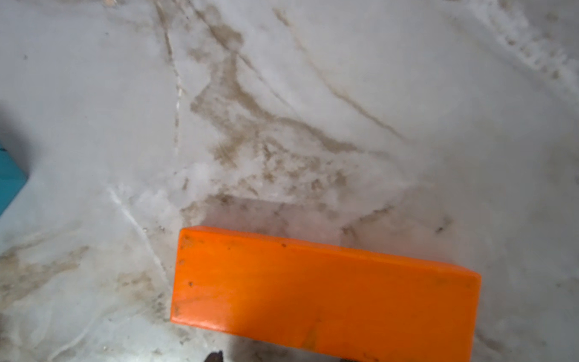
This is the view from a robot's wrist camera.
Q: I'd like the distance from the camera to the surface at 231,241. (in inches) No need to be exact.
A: The camera is 3in from the surface at 231,241.
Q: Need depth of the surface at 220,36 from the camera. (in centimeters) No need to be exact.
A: Maybe 11cm.
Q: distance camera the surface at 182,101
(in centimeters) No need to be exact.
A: I'd say 11cm.
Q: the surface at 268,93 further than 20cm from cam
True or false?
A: false
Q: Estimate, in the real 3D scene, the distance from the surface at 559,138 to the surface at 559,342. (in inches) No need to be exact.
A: They're about 2in apart.
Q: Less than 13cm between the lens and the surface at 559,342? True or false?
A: true
